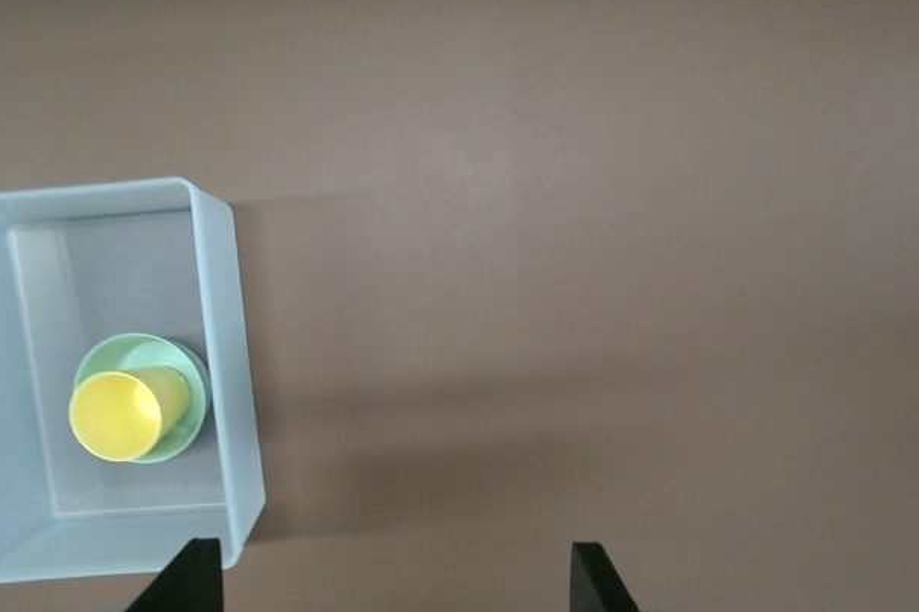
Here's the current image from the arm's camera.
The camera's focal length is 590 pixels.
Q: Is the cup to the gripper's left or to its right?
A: left
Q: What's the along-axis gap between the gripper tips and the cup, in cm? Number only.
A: 33.0
